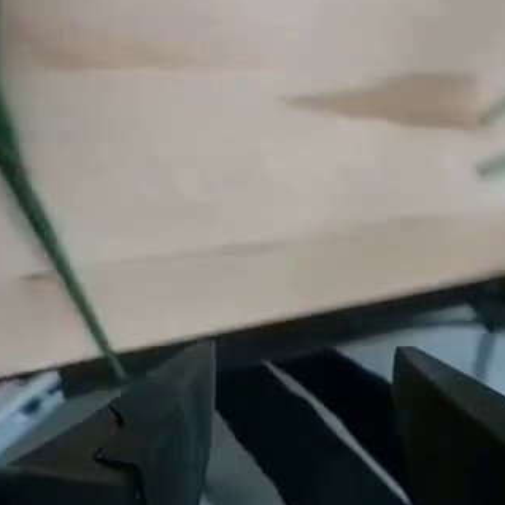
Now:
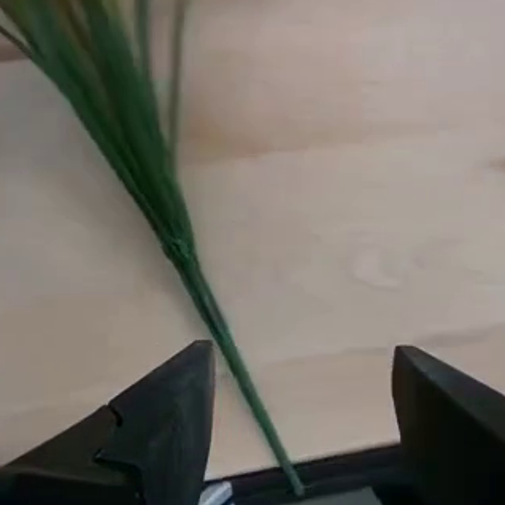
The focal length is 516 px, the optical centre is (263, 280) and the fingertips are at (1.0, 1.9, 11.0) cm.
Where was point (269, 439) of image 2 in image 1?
[94, 333]
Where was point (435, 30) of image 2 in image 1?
out of view
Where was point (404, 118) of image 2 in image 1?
[215, 50]
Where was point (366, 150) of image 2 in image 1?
[181, 75]
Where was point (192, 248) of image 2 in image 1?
[17, 154]
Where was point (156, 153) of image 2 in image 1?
out of view
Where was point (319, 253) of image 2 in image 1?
[140, 166]
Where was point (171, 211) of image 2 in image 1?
out of view
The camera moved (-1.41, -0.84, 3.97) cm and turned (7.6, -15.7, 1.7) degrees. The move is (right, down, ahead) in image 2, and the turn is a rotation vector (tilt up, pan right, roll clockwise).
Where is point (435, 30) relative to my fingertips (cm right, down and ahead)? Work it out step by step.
Match in image 1: out of view, so can't triangulate
Depth: about 19.3 cm
Right of the camera = (x - centre x) * depth / focal length = (435 - 263) * 19.3 / 516 = 6.4 cm
Down from the camera = (y - centre y) * depth / focal length = (30 - 280) * 19.3 / 516 = -9.4 cm
From the fingertips = (right, down, depth) - fingertips = (6.4, -9.4, 19.3) - (1.0, 1.9, 11.0) = (5.4, -11.3, 8.3) cm
Would the fingertips close on that exact spot? no
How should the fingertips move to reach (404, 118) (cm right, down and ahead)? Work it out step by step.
Match in image 1: (215, 50)
Lens distortion: small
Corrected for the turn = (215, 50) rotated by (-7.6, 15.7, -1.7) degrees = (351, 126)
Disparity in x = 351 - 404 = -53 px
Pixels from centre = 351 - 263 = 88 px
Depth = (focal length * move right - pixels from centre * move ahead) / disparity = (516 * (-1.41) - 88 * 3.97) / (-53) = (-727.56 - 349.36) / (-53) = -1076.92 / (-53) = 20.3 cm
Right of the camera = (x - centre x) * depth / focal length = (404 - 263) * 20.3 / 516 = 5.5 cm
Down from the camera = (y - centre y) * depth / focal length = (118 - 280) * 20.3 / 516 = -6.4 cm
From the fingertips = (right, down, depth) - fingertips = (5.5, -6.4, 20.3) - (1.0, 1.9, 11.0) = (4.5, -8.3, 9.3) cm
Would the fingertips close on that exact spot? no
